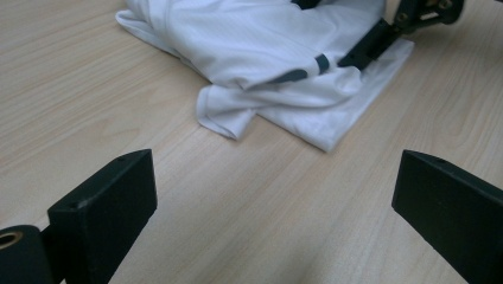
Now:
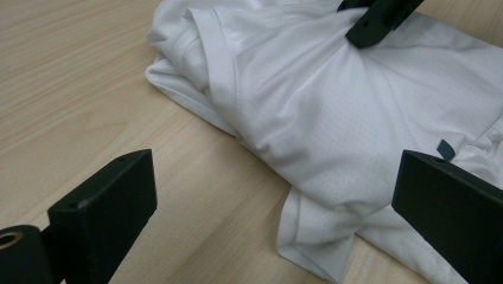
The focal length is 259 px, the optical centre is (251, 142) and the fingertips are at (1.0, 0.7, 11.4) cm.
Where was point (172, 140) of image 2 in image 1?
[182, 144]
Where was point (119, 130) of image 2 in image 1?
[133, 136]
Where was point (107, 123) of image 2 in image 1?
[122, 129]
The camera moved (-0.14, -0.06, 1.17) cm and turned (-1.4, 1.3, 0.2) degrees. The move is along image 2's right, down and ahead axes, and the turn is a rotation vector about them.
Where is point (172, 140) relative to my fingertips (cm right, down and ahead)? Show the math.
In image 1: (182, 144)
Lens distortion: small
Without the rotation = (182, 144) rotated by (1.4, -1.3, -0.2) degrees = (176, 138)
Parallax in x = 176 - 172 = 4 px, too small to triangulate
Depth ≈ 15.8 cm
Right of the camera = (x - centre x) * depth / focal length = (172 - 251) * 15.8 / 259 = -4.8 cm
Down from the camera = (y - centre y) * depth / focal length = (140 - 142) * 15.8 / 259 = -0.1 cm
Offset = (right, down, depth) - fingertips = (-4.8, -0.1, 15.8) - (1.0, 0.7, 11.4) = (-5.8, -0.8, 4.4) cm
Between the fingers? no
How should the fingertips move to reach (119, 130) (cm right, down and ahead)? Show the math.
In image 1: (133, 136)
Lens distortion: small
Without the rotation = (133, 136) rotated by (1.4, -1.3, -0.2) degrees = (126, 130)
Parallax in x = 126 - 119 = 7 px, too small to triangulate
Depth ≈ 15.8 cm
Right of the camera ≈ -8.2 cm
Down from the camera ≈ -0.7 cm
Offset = (right, down, depth) - fingertips = (-8.2, -0.7, 15.8) - (1.0, 0.7, 11.4) = (-9.2, -1.4, 4.4) cm
Between the fingers? no
